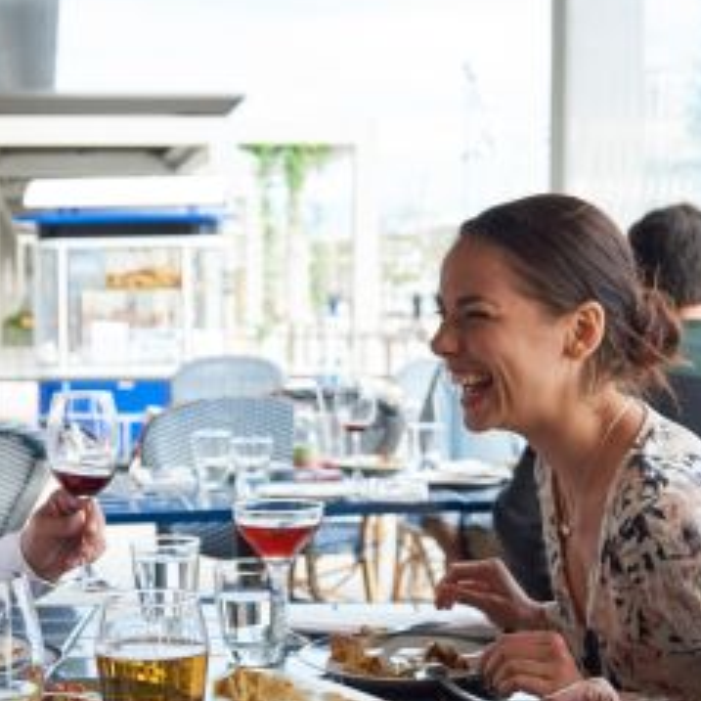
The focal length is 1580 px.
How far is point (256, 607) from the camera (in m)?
2.29
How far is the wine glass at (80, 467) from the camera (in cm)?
278.7
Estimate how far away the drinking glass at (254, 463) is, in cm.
478.5
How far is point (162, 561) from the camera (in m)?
2.17
